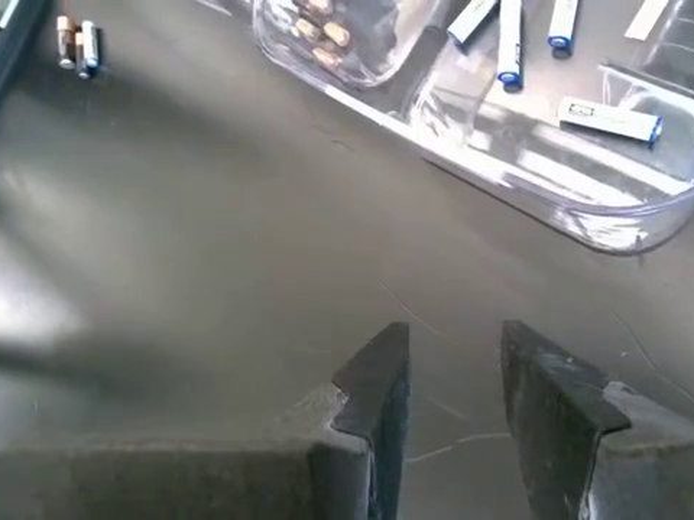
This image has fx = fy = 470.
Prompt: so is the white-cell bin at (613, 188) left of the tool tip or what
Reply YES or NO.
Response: NO.

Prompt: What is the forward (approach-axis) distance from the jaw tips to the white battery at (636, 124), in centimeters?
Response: I'd say 11.3 cm.

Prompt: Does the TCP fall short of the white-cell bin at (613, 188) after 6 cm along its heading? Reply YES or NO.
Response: YES.

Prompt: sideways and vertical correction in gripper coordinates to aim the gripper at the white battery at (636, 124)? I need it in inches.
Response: It's 3.4 in right and 1.6 in up.

